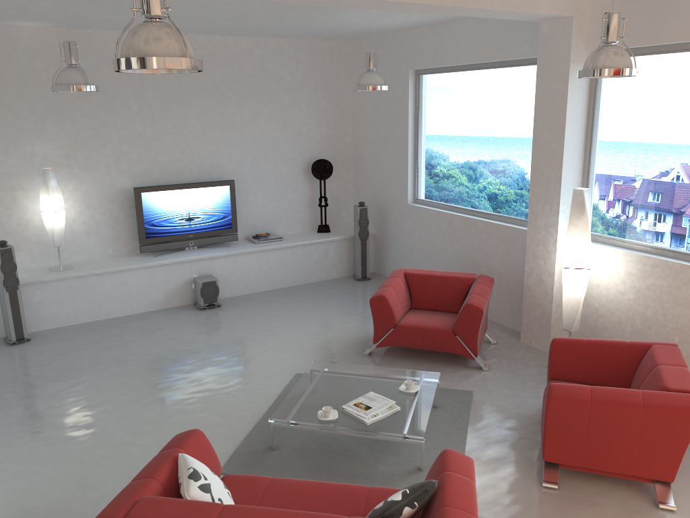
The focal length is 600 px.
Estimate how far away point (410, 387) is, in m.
4.839
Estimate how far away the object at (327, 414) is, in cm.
446.9
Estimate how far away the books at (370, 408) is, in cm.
457.8
